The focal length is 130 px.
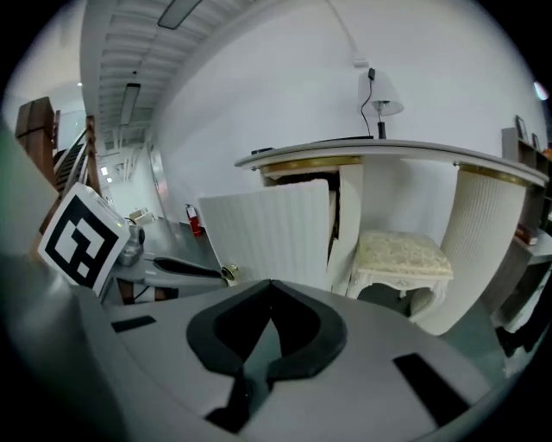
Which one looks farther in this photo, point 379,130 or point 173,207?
point 173,207

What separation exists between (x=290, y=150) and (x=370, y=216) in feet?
2.361

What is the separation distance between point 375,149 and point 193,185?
1872 millimetres

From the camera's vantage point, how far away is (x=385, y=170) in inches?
22.11

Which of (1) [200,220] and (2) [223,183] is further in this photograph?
(1) [200,220]

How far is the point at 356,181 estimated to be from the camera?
0.351 metres

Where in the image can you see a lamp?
(379, 104)

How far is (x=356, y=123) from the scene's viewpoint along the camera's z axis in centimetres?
56.0

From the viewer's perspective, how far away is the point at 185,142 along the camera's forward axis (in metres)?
1.346

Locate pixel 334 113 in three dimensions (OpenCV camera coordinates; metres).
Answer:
(0.343, -0.599, 0.594)

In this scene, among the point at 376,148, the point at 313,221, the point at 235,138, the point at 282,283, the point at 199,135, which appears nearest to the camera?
the point at 282,283

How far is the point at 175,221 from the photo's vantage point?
96.99 inches

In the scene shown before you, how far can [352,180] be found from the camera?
34.0 centimetres

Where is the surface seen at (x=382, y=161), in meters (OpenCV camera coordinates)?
(0.583, -0.306, 0.554)

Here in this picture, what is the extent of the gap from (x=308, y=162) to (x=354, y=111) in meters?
0.615

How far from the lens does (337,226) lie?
381 millimetres

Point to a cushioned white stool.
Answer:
(404, 251)

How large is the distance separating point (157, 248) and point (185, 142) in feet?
5.172

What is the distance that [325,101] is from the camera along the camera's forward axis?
0.585 metres
